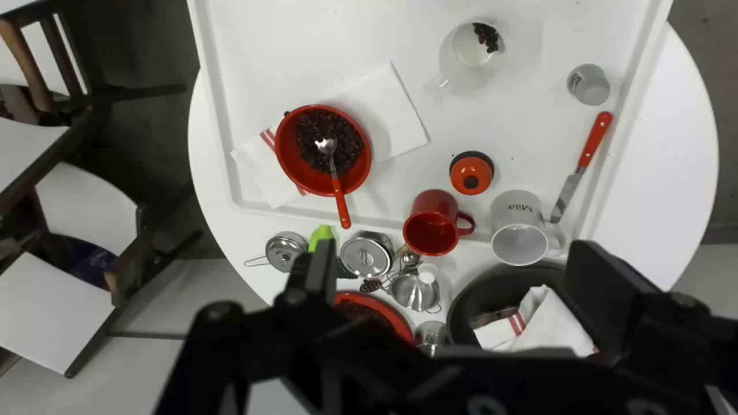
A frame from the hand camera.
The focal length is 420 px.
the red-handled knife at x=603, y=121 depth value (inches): 23.7
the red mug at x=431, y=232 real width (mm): 109
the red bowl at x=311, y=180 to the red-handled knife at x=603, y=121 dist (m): 0.459
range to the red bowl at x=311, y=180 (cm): 73.4
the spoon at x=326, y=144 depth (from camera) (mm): 710
